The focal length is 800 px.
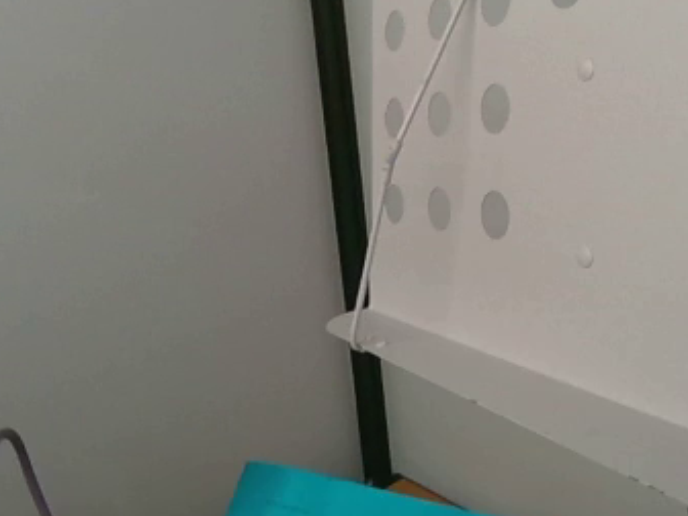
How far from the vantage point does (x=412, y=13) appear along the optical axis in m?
0.373

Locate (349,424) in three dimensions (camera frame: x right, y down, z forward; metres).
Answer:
(0.007, 0.230, 1.117)

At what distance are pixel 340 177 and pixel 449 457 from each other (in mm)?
380

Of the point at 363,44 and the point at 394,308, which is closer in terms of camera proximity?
the point at 394,308

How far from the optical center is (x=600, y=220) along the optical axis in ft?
0.873

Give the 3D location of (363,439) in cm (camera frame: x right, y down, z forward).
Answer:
(2.7, 25.3, 113.1)

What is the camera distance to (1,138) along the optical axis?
2.496ft

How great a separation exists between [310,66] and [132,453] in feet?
1.643

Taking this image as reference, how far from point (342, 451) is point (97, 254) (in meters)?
0.462

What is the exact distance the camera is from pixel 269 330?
101.0 centimetres

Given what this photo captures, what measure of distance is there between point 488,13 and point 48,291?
63.3 cm

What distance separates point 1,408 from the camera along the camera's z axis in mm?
810

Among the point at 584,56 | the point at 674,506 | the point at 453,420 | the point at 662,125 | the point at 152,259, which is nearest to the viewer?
the point at 662,125

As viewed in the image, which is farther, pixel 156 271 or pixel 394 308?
pixel 156 271

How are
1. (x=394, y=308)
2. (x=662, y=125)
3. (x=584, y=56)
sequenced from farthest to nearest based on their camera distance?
(x=394, y=308) > (x=584, y=56) > (x=662, y=125)

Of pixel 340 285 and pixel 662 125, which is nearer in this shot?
pixel 662 125

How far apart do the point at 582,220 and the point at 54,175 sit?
64.7 centimetres

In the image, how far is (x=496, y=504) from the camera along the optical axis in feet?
3.189

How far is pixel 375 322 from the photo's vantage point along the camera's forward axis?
403mm

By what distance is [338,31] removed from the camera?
96.0 cm

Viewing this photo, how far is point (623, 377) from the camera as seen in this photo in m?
0.263

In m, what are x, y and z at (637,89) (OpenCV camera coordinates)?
(0.091, -0.052, 0.245)

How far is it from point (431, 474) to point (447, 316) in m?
0.747
